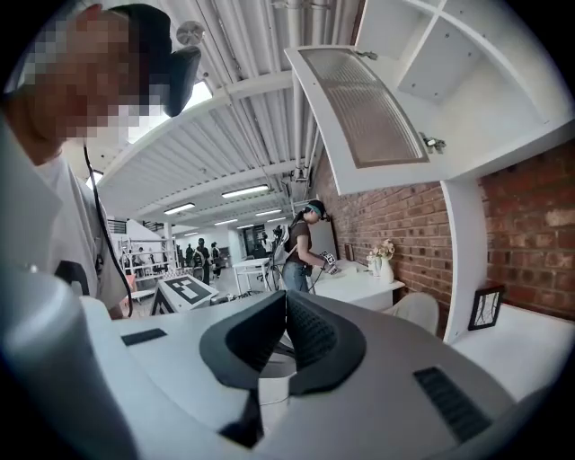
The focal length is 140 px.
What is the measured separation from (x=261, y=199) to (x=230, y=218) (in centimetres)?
115.7

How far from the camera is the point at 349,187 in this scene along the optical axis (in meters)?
0.233

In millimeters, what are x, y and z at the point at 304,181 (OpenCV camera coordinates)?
(435, -1098, 3271)

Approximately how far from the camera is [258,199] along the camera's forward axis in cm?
389.6

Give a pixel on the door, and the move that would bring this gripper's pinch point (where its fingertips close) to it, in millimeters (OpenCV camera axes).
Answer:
(359, 108), offset (182, -334, 136)

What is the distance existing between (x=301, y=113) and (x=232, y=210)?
3405 mm

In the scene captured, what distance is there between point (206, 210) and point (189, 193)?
974mm

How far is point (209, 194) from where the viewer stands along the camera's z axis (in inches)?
137.49

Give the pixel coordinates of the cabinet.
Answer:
(466, 64)

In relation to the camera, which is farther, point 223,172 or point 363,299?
point 223,172

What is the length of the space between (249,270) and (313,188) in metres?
2.630

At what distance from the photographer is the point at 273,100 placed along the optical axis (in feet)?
4.491

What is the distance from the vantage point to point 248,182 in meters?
3.474

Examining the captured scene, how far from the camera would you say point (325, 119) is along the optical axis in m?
0.249

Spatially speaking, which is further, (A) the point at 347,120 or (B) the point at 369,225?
(B) the point at 369,225

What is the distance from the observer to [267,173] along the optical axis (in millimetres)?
2995

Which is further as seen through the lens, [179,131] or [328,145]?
[179,131]

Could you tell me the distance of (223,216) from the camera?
4.041 meters

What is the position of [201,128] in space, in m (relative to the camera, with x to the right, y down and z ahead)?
(-1.194, -1.369, 1.489)
